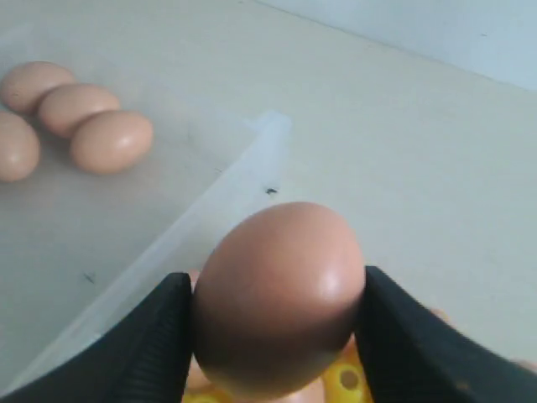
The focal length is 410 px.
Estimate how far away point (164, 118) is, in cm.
32.7
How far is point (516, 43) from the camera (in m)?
0.405
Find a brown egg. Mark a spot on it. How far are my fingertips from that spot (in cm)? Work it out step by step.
Where the fingertips would meet: pixel (272, 300), depth ≈ 12.0 cm
Brown egg: pixel (278, 291), depth ≈ 9.1 cm
Ahead = object depth − fingertip depth = 9.1 − 12.0 = -2.9 cm
Right of the fingertips ≈ 0.1 cm
Down from the fingertips ≈ -1.0 cm
Straight-line distance = √(ahead² + right² + down²) = √((-2.9)² + 0.1² + (-1.0)²) = 3.1 cm
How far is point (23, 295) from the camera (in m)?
0.253
